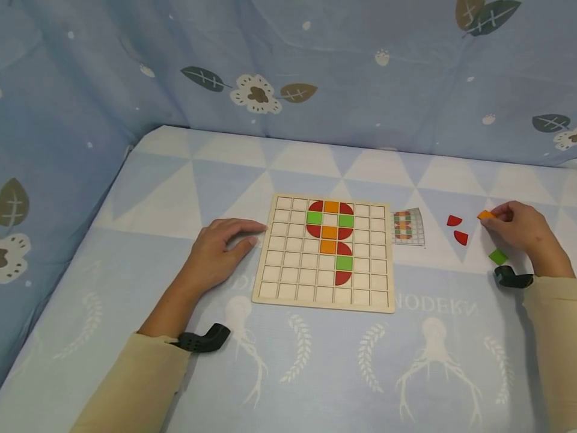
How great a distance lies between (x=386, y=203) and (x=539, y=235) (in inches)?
9.71

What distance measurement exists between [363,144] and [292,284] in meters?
0.362

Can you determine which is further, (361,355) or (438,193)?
(438,193)

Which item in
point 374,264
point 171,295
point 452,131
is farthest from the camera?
point 452,131

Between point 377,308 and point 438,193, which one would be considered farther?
point 438,193

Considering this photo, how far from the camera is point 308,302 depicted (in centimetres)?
44.2

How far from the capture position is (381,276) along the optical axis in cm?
45.8

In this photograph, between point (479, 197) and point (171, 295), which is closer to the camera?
point (171, 295)

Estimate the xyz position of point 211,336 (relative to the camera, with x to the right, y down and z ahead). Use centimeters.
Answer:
(-10.3, 18.0, 40.2)

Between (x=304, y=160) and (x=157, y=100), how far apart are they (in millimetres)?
311

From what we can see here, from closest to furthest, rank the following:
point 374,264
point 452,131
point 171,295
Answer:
point 171,295
point 374,264
point 452,131

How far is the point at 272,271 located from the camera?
46.7 cm

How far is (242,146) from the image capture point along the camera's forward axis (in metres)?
0.594

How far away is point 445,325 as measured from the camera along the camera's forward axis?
16.48 inches

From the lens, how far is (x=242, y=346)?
0.420 m

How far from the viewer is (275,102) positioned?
530 mm

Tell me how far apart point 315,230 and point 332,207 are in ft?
0.201

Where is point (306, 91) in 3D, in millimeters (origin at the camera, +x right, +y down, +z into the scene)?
(31, -239, 490)

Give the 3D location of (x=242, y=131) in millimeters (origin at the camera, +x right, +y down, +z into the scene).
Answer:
(-95, -197, 614)

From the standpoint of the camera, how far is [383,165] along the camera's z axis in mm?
580

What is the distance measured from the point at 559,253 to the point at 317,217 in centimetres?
38.0

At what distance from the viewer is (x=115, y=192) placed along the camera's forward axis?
0.560 meters

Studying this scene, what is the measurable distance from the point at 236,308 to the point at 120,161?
15.62 inches
